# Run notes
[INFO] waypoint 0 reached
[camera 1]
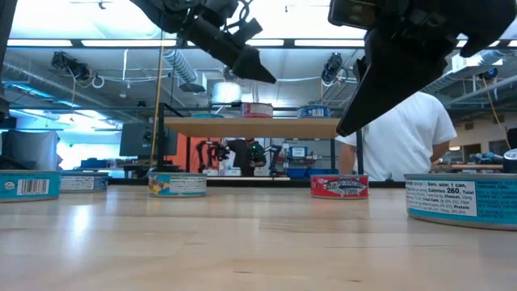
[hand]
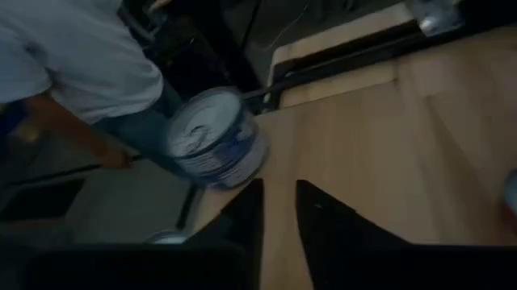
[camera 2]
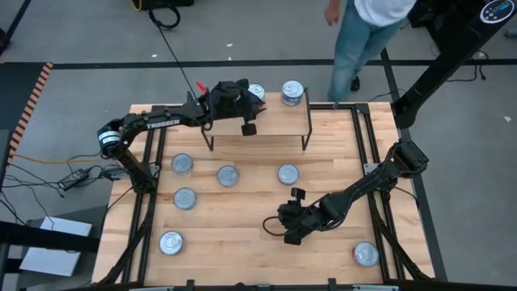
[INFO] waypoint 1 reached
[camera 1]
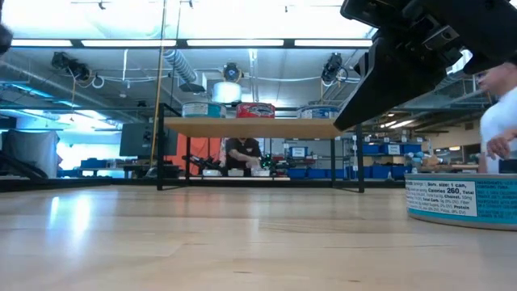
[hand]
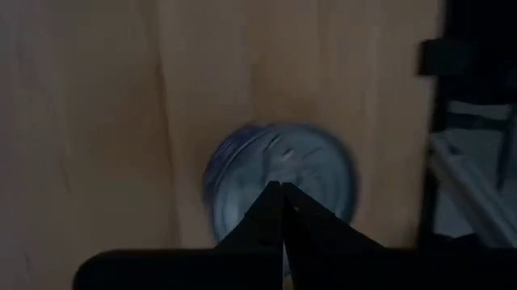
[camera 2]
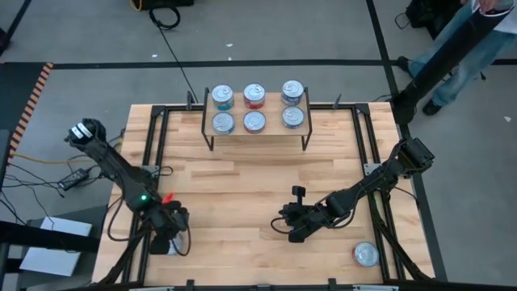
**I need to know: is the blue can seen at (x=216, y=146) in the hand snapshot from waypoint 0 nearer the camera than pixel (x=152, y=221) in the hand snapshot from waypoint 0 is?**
Yes

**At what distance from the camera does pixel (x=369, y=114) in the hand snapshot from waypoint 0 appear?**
It's roughly 23.2 cm from the lens.

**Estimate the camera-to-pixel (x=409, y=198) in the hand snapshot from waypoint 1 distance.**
23.0 cm from the camera.

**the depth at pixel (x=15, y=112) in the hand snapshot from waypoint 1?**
Depth: 11.9 cm.

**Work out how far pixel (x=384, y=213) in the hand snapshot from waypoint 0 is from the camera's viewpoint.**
Looks like 31.8 cm.

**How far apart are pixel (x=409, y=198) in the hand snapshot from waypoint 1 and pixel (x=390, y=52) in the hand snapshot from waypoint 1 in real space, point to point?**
The distance is about 12.7 cm.

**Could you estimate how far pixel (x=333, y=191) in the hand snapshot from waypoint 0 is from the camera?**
It's roughly 20.3 cm from the lens.

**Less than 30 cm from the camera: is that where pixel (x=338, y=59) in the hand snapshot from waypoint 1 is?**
Yes

